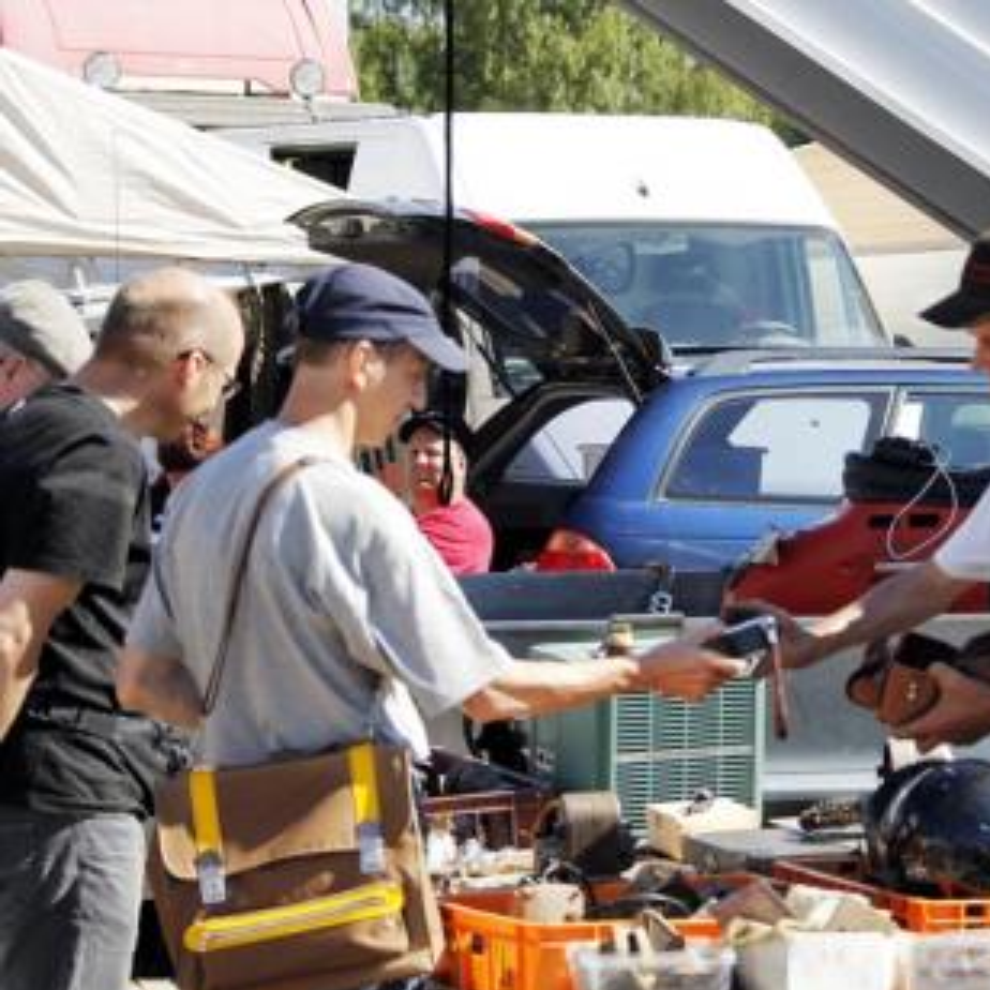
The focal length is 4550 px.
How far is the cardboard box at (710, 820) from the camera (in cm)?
981.8
